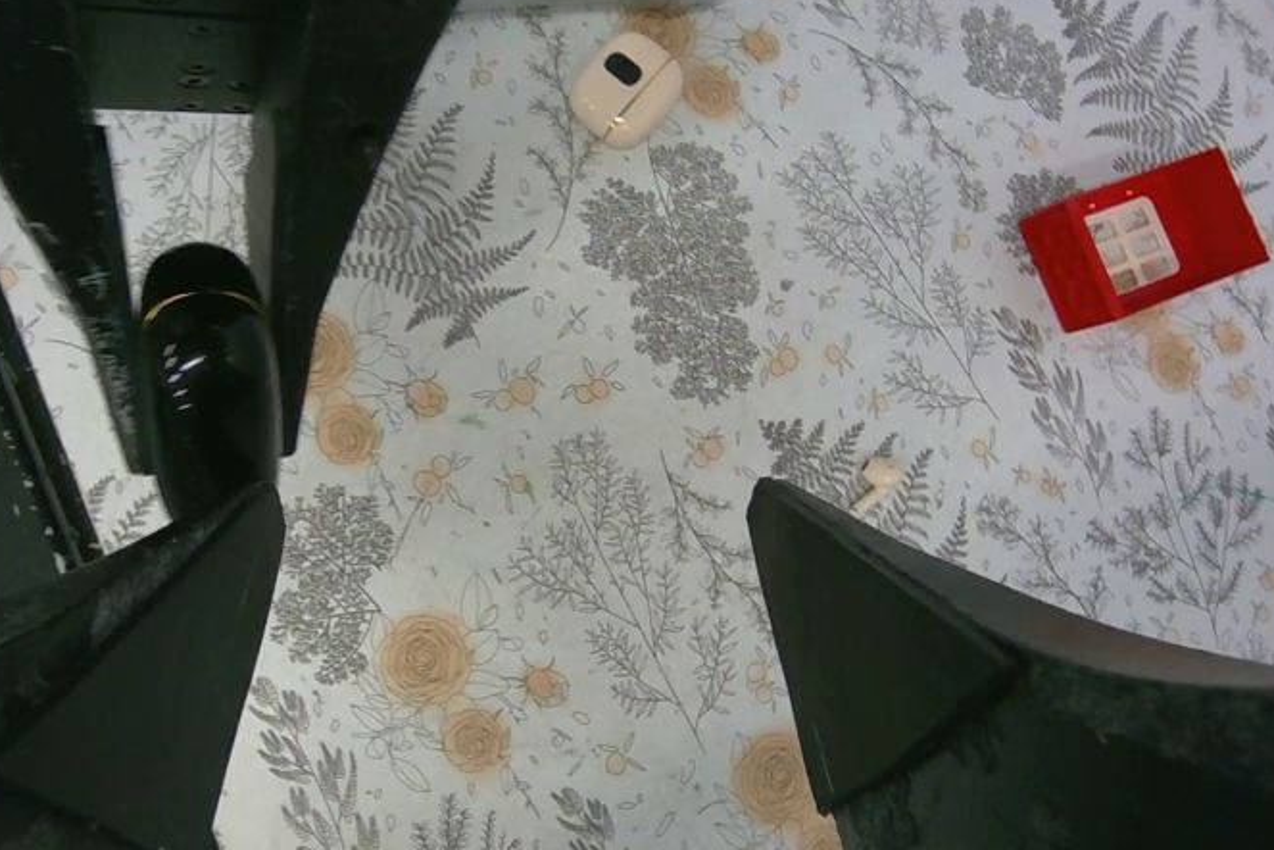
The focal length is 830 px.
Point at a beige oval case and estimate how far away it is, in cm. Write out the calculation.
Pixel: (627, 91)
Edge pixels: (592, 129), (662, 50)
Size in the image = sqrt((662 - 592)^2 + (129 - 50)^2) = 106 px
Actual size: about 5.0 cm
Depth = focal length * actual size / size in the image = 830 * 5.0 / 106 = 39.2 cm
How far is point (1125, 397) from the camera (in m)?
0.427
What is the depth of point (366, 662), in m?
0.364
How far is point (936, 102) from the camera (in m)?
0.437
